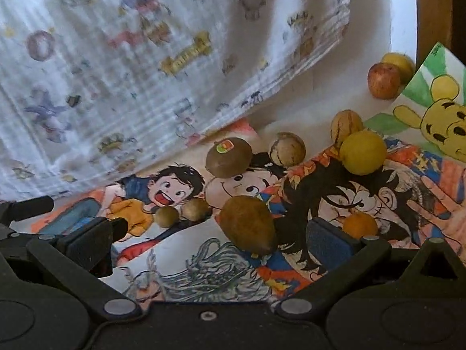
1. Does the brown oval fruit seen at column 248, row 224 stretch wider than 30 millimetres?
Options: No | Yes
Yes
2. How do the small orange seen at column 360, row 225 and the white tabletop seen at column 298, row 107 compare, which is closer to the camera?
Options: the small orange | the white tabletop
the small orange
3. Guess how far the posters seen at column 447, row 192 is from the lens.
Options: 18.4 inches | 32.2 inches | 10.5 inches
10.5 inches
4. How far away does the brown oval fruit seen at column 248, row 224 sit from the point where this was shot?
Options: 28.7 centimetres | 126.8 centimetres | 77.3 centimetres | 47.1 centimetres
28.7 centimetres
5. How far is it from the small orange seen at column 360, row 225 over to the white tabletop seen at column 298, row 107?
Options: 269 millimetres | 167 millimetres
269 millimetres
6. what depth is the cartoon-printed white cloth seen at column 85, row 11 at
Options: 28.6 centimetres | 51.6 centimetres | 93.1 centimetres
28.6 centimetres
